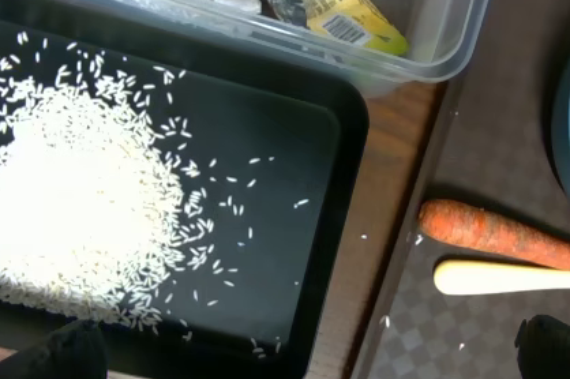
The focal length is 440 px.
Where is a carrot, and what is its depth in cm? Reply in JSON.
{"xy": [461, 225], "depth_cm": 26.9}
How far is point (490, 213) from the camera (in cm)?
27.6
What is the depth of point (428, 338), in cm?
29.2
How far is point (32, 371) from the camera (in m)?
0.07
